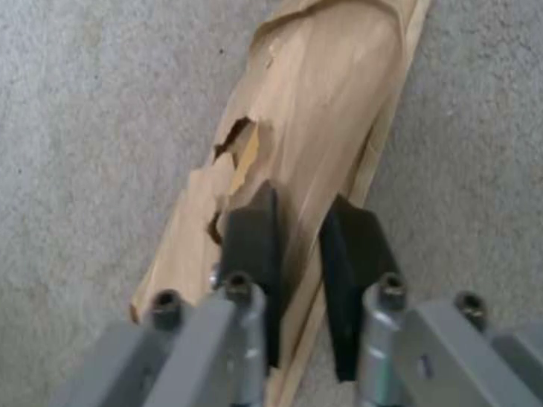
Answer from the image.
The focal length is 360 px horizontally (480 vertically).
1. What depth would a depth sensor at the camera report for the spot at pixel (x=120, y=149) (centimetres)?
18.7
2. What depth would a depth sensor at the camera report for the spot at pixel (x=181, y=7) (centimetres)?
18.9
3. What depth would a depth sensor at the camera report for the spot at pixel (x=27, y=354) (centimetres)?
18.6
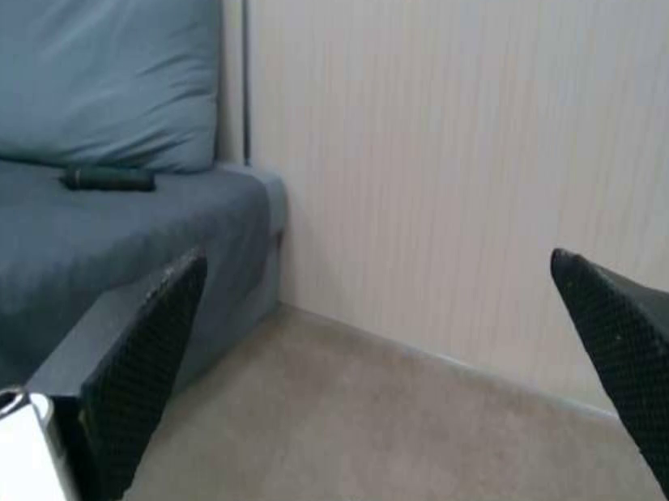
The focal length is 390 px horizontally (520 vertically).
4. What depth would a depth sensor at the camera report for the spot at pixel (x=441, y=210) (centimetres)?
85.5
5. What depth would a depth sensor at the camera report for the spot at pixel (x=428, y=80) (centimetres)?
81.0
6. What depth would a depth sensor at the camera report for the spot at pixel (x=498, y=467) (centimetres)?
69.3
